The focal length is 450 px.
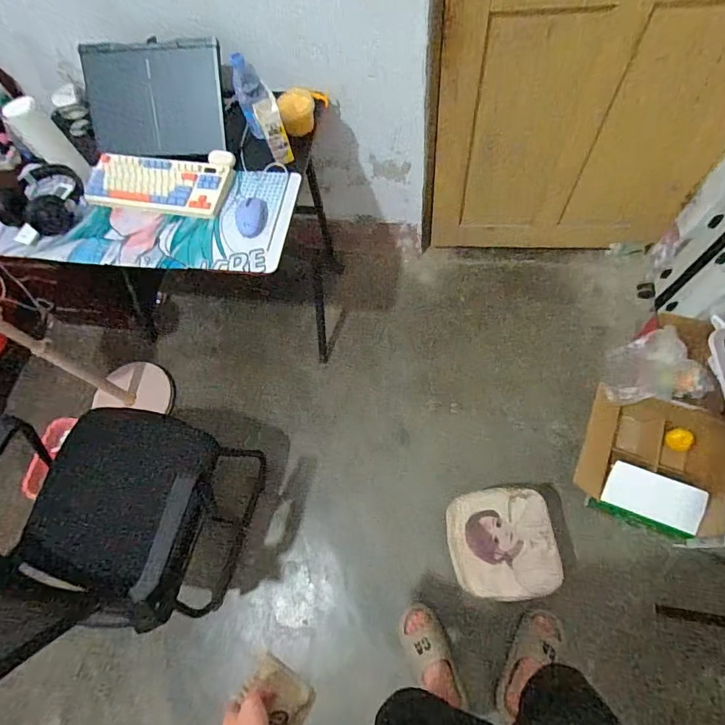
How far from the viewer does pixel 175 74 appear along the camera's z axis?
1031 millimetres

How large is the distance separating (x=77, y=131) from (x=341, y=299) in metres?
0.921

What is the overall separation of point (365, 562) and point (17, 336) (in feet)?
4.058

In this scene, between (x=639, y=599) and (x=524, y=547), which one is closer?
(x=524, y=547)

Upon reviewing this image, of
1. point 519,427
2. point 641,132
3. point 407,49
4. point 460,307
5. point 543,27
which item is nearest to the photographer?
point 543,27

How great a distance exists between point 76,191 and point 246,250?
45.9 centimetres

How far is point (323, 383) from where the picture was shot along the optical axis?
1671 mm

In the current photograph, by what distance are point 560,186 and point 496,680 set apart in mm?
1521

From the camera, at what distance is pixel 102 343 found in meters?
1.665

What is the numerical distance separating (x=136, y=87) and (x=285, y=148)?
37.7 cm

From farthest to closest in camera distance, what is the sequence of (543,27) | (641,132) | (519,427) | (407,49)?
1. (519,427)
2. (641,132)
3. (407,49)
4. (543,27)

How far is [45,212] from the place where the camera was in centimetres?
105.8

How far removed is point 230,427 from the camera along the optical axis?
1.587 m

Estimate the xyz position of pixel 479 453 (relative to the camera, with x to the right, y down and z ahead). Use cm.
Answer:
(41.4, 32.1, 157.2)

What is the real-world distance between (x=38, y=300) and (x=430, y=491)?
55.64 inches

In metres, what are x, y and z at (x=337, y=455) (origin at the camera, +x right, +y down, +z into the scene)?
(-0.090, 0.331, 1.583)

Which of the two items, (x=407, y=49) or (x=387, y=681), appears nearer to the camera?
(x=407, y=49)

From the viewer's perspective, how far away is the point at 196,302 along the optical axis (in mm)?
1831

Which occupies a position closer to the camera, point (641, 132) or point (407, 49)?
point (407, 49)

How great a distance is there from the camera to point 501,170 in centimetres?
142.7

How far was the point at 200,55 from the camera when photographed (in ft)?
3.300

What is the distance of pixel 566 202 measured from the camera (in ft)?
5.089

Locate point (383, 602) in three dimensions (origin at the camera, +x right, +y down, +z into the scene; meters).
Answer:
(0.069, 0.780, 1.446)
